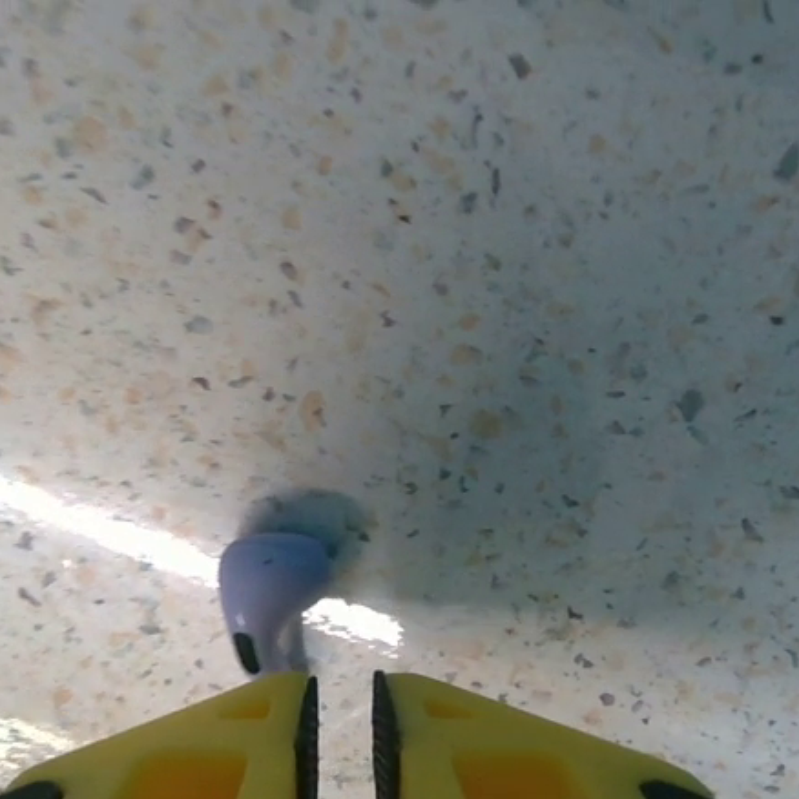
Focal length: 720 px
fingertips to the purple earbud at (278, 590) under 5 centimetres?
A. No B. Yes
B. Yes
